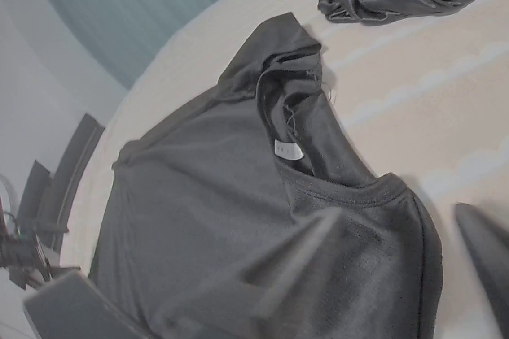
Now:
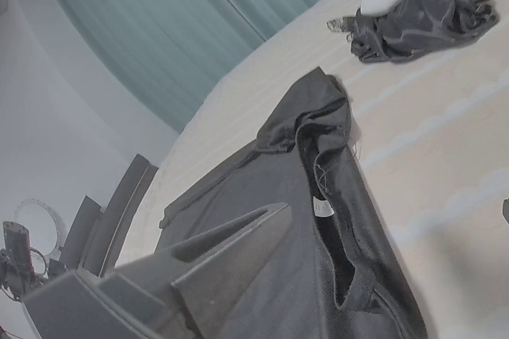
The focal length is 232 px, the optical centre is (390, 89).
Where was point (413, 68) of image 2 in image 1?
[386, 31]
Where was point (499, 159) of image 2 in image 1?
[478, 138]
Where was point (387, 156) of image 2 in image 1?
[350, 124]
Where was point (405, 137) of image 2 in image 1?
[373, 105]
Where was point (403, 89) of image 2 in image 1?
[373, 52]
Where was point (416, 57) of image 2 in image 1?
[391, 20]
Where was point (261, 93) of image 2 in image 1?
[215, 48]
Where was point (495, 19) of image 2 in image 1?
out of view
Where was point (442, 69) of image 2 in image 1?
[419, 35]
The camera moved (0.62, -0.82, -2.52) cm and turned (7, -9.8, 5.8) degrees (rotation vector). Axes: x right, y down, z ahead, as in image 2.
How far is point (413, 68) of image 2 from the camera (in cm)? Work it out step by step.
Match in image 1: (386, 31)
Lens distortion: small
With the camera's turn undone = (386, 31) rotated by (-7, 9.8, -5.8) degrees = (421, 59)
Shift in y = 59 - 68 = -9 px, too small to triangulate
Depth ≈ 27.6 cm
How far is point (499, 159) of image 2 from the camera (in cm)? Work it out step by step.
Match in image 1: (478, 138)
Lens distortion: too large to triangulate
Depth ≈ 14.7 cm
